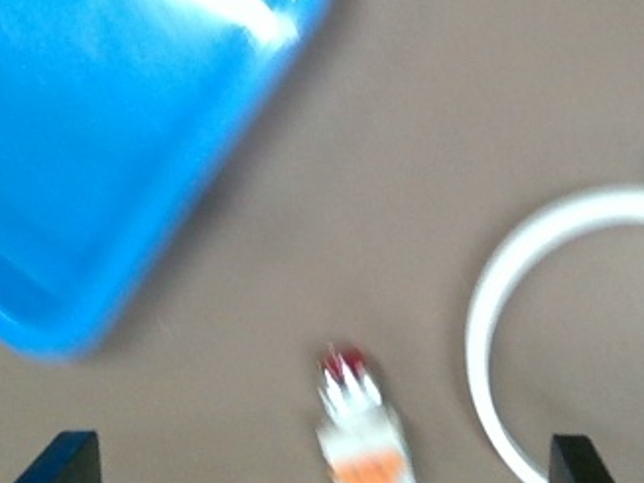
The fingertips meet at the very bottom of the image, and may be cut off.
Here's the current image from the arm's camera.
Query: What move in the plane at right angles to the fingers makes the tool tip face the blue tray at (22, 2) head-on? Answer in a sentence.
Result: Go 18 cm left and 14 cm up.
Query: Would a 10 cm advance of the TCP along its approach vector fall short of the blue tray? Return a boolean.
Result: true
